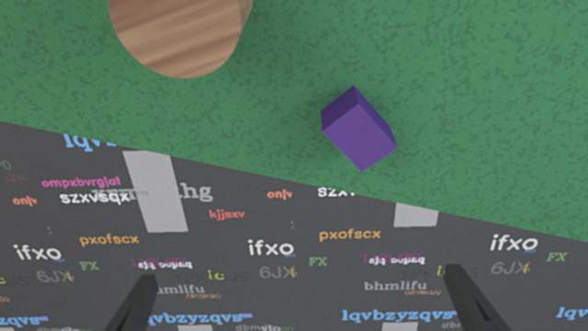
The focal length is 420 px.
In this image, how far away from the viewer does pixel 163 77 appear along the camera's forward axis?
0.214 m

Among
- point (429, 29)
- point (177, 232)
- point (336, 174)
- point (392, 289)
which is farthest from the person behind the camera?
point (392, 289)

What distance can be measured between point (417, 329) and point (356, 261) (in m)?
0.090

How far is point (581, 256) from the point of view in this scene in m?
0.279

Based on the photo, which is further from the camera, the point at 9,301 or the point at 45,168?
the point at 9,301

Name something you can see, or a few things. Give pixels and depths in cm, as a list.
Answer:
- block (357,129): 20.3 cm
- cylinder (179,32): 15.4 cm

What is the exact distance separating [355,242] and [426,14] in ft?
0.479

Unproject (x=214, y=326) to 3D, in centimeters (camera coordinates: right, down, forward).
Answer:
(-6.2, 12.5, 32.7)

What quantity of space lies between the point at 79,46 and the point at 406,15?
15.8cm

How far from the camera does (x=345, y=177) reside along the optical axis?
0.247m

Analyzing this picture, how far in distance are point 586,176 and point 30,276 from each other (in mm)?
367

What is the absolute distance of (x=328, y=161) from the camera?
24.1 centimetres

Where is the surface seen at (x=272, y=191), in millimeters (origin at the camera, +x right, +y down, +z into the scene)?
(-13, 16, 254)

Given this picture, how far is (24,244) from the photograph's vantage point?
28.1cm

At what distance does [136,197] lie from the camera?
25.8 centimetres

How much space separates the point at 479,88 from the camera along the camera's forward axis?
21.5 cm

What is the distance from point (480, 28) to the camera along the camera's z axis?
0.198m

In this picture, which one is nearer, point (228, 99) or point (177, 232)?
point (228, 99)
